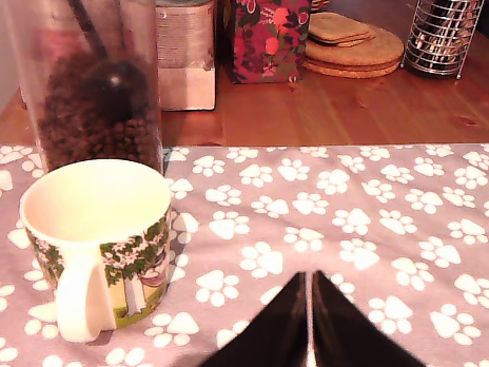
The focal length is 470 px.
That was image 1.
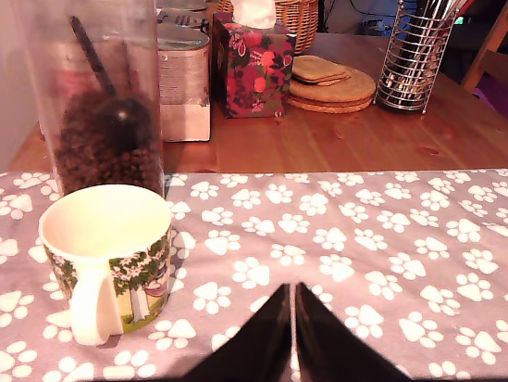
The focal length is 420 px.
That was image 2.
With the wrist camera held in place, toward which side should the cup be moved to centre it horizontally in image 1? right
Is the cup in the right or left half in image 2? left
